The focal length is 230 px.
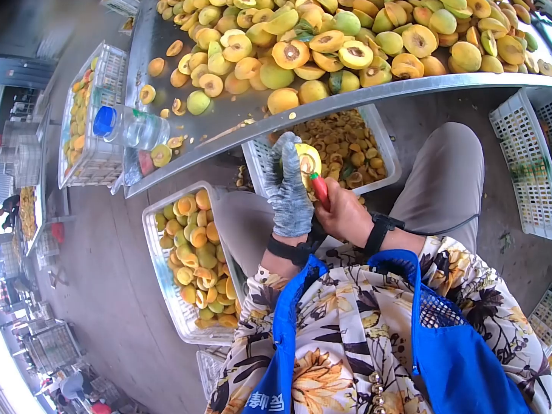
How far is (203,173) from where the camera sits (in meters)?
0.94

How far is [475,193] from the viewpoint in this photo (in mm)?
309

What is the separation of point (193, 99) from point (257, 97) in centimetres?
15.8

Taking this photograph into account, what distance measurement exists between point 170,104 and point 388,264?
64.0cm

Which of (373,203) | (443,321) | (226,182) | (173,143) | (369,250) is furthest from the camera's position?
(226,182)

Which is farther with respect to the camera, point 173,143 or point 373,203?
point 373,203

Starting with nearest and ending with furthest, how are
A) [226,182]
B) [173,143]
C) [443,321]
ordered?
1. [443,321]
2. [173,143]
3. [226,182]

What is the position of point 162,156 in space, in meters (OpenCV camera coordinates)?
(-0.281, -0.127, 0.513)

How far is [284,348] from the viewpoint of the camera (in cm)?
18.1

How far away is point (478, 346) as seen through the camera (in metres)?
0.12

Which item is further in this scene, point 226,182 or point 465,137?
point 226,182

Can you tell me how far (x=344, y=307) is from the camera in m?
0.26

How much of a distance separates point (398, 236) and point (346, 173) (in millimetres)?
338

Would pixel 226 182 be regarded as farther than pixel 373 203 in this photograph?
Yes

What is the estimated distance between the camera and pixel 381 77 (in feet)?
1.07

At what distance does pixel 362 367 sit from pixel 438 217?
294 millimetres

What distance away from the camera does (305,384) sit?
0.522 feet

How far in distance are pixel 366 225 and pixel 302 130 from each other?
1.802 ft

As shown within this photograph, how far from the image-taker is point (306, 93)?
388mm

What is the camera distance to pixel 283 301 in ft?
0.79

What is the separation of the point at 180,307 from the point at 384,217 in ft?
2.61

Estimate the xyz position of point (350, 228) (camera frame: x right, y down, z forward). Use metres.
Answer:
(0.102, 0.030, 0.307)

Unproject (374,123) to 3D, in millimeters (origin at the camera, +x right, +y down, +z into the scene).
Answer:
(235, -207, 499)
